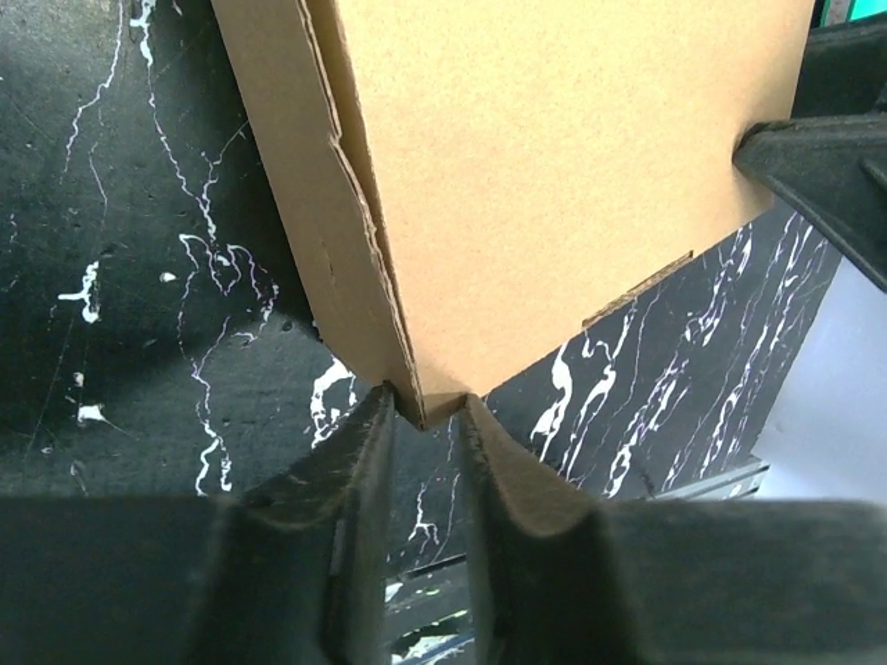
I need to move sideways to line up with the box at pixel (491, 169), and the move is 14 millimeters right.
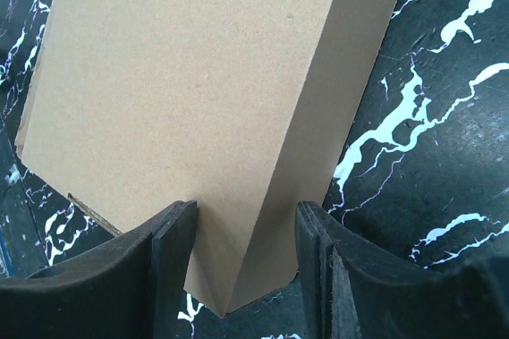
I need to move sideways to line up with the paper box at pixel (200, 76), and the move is 17 millimeters left.
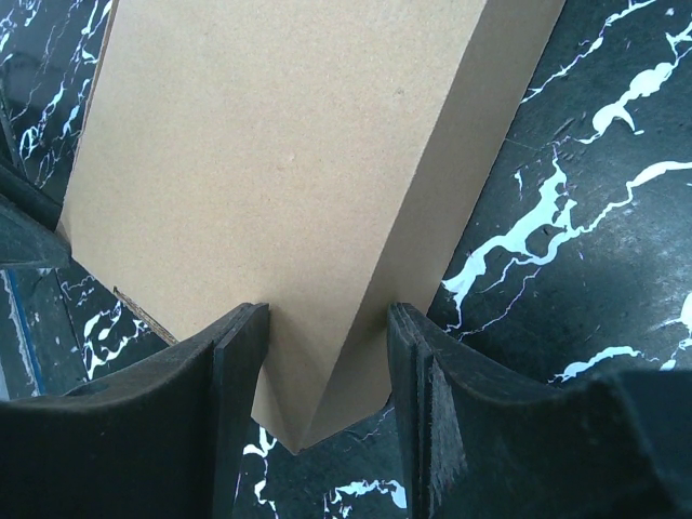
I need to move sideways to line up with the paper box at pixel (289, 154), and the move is 11 millimeters left.
